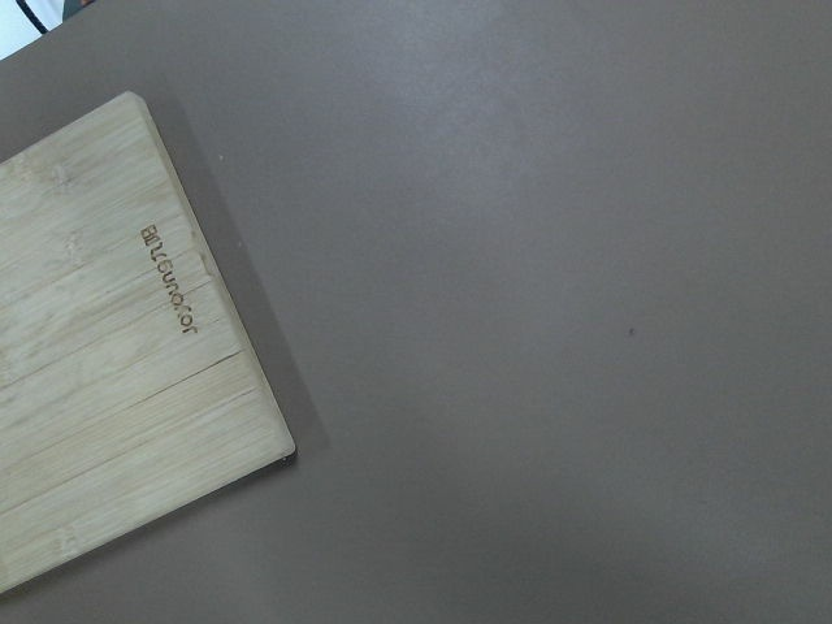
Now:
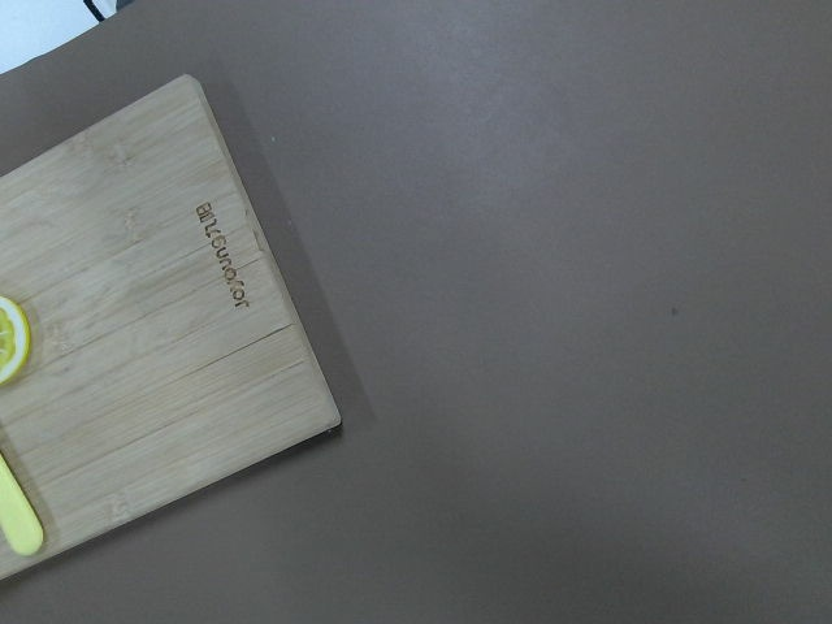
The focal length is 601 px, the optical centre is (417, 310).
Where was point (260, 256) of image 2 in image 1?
[208, 280]
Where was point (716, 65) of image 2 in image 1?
[670, 80]
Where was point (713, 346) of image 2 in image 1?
[669, 366]
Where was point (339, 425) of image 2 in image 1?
[294, 453]
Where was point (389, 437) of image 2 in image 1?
[344, 464]
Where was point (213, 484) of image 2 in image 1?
[166, 515]
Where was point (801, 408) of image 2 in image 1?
[757, 429]
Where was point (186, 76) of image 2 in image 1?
[129, 93]
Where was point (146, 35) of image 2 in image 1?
[87, 50]
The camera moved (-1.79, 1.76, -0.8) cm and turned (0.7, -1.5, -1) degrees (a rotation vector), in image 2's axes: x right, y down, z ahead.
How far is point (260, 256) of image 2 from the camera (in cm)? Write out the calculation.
Match in image 1: (208, 280)
Lens distortion: small
Without the rotation = (208, 280) rotated by (-0.7, 1.5, 1) degrees = (226, 284)
Disparity in x = 226 - 260 = -34 px
Pixels from centre = 226 - 417 = -191 px
Depth = (focal length * move right - pixels from centre * move ahead) / disparity = (601 * (-1.79) - (-191) * (-0.8)) / (-34) = (-1075.79 - 152.8) / (-34) = -1228.59 / (-34) = 36.1 cm
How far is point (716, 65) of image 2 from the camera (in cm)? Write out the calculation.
Match in image 1: (670, 80)
Lens distortion: small
Without the rotation = (670, 80) rotated by (-0.7, 1.5, 1) degrees = (691, 90)
Disparity in x = 691 - 716 = -25 px
Pixels from centre = 691 - 417 = 274 px
Depth = (focal length * move right - pixels from centre * move ahead) / disparity = (601 * (-1.79) - 274 * (-0.8)) / (-25) = (-1075.79 - (-219.2)) / (-25) = -856.59 / (-25) = 34.3 cm
